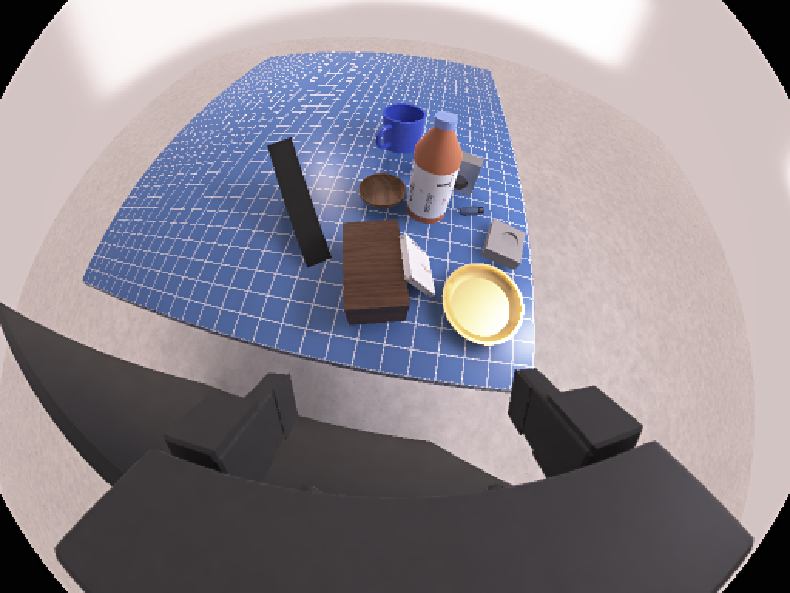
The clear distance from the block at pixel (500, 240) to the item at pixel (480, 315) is 24 millimeters.
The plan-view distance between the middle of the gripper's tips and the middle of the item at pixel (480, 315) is 196 millimeters.
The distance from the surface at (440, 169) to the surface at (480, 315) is 212 millimeters.
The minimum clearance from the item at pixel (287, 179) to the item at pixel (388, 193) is 79 millimeters.
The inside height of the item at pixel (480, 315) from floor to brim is 15 millimeters.
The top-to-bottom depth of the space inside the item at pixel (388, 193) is 24 millimeters.
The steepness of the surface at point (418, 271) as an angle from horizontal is 56 deg.
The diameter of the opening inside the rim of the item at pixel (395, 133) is 80 millimeters.
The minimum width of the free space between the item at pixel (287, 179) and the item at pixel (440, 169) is 147 millimeters.
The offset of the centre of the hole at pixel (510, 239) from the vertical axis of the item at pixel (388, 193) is 230 millimeters.
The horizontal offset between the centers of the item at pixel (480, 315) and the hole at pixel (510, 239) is 127 millimeters.
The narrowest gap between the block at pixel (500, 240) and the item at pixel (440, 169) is 81 millimeters.
